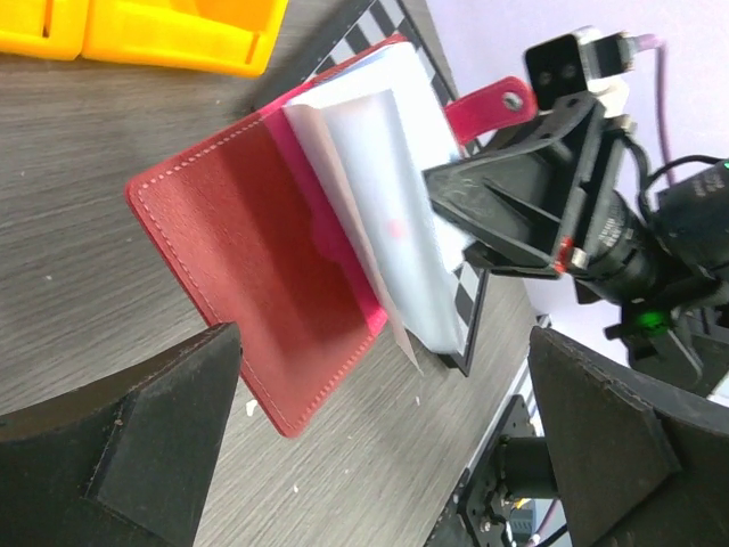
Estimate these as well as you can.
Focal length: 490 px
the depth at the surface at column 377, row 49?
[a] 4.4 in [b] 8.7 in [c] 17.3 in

[b] 8.7 in

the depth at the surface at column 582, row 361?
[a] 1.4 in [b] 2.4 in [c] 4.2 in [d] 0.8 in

[c] 4.2 in

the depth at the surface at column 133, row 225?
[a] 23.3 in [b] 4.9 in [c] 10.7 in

[c] 10.7 in

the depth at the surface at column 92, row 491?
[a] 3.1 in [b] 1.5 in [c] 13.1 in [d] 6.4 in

[a] 3.1 in

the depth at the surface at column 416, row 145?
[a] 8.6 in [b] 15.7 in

[a] 8.6 in

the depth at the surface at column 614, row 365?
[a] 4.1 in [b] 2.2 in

[a] 4.1 in

